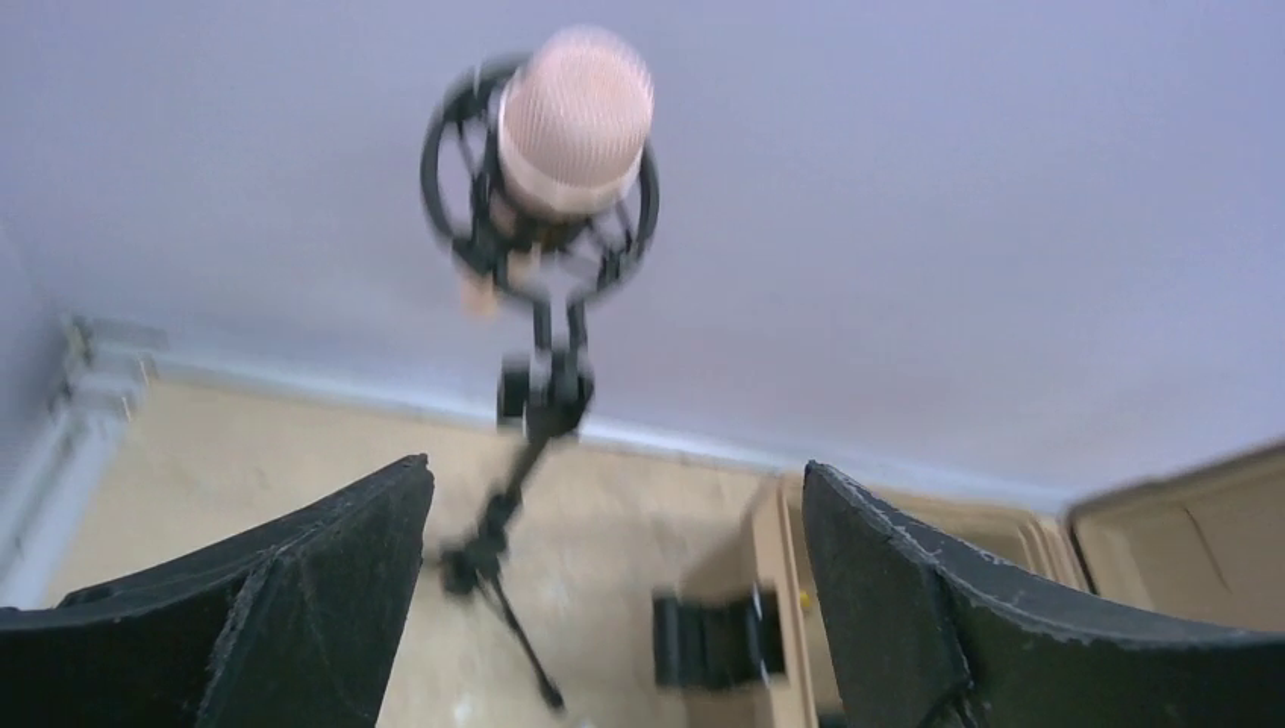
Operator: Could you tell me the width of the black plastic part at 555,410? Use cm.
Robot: Roughly 2.2 centimeters.
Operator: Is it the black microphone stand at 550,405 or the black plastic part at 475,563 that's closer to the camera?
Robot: The black microphone stand.
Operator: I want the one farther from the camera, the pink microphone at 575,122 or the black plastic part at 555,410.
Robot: The black plastic part.
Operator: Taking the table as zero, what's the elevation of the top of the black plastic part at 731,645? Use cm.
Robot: Roughly 16.9 centimeters.
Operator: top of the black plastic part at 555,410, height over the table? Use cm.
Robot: Roughly 28.9 centimeters.
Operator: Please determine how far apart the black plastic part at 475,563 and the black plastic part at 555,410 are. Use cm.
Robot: Roughly 21.4 centimeters.
